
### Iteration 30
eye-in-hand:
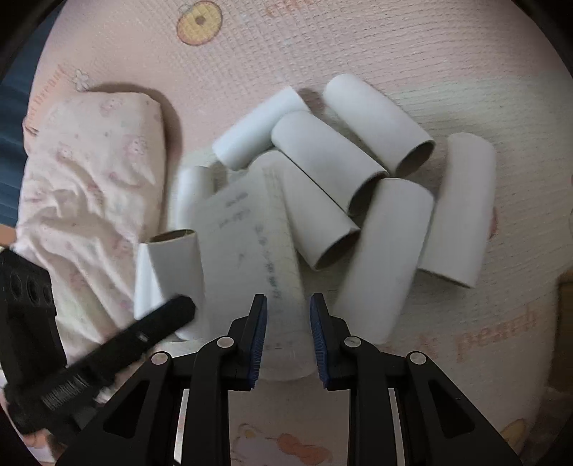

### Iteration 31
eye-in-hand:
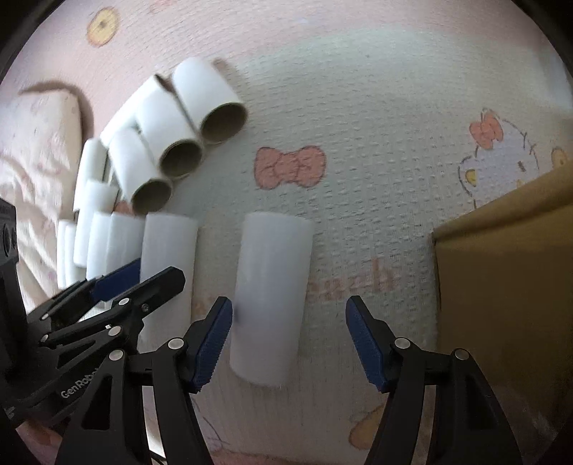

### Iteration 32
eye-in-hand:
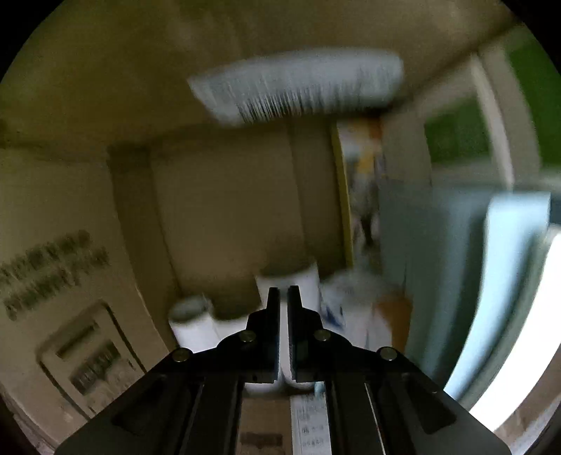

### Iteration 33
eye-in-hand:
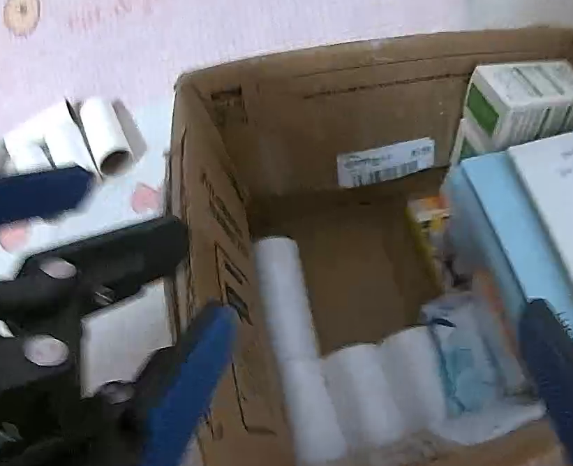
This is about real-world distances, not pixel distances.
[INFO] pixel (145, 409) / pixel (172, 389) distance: 0.009 m
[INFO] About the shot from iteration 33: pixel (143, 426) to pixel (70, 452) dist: 0.016 m
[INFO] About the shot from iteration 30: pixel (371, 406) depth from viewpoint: 0.045 m
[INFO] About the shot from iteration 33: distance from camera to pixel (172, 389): 0.085 m
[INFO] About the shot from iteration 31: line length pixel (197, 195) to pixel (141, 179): 0.050 m
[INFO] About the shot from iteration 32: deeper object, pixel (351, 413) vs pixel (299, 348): pixel (299, 348)
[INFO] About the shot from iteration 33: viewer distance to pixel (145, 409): 0.078 m
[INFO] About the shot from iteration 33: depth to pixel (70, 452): 0.064 m
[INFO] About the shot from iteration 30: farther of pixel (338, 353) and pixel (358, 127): pixel (358, 127)
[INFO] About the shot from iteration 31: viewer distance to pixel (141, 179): 0.138 m
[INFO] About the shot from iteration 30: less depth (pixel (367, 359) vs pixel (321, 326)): pixel (367, 359)
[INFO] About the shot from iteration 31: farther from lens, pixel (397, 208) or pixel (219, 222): pixel (219, 222)
